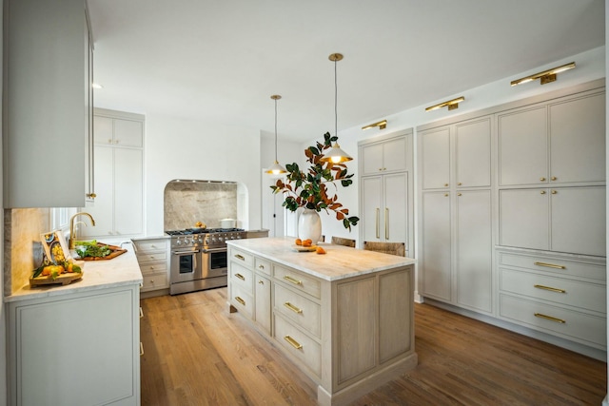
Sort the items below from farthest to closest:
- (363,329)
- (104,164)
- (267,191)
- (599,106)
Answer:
(267,191) > (104,164) > (599,106) > (363,329)

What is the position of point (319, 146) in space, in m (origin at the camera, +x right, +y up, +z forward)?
(0.14, 0.54, 2.76)

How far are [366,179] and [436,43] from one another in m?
2.52

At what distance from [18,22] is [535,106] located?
4.12 metres

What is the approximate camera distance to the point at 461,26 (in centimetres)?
223

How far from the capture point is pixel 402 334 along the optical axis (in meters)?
2.36

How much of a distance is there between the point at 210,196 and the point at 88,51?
3523 mm

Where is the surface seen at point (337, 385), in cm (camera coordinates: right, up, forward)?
(22, -123, 194)

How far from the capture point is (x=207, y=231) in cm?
489

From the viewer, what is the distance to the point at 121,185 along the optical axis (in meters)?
4.25

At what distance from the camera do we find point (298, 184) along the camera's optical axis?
9.05 feet

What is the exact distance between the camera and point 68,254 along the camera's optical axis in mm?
2162

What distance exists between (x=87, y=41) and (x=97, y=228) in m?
3.00

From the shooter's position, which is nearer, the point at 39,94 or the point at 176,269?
the point at 39,94

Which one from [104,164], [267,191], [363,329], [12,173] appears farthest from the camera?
[267,191]

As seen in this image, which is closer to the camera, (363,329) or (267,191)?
(363,329)

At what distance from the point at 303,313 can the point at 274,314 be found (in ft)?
1.64

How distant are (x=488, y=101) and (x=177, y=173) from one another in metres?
4.41

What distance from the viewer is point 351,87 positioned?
3.45 metres

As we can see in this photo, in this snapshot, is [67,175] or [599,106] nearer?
[67,175]

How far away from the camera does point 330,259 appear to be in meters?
2.42

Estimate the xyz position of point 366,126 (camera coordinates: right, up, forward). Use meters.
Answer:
(1.04, 1.27, 4.80)

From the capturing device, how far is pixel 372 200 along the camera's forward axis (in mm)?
4691
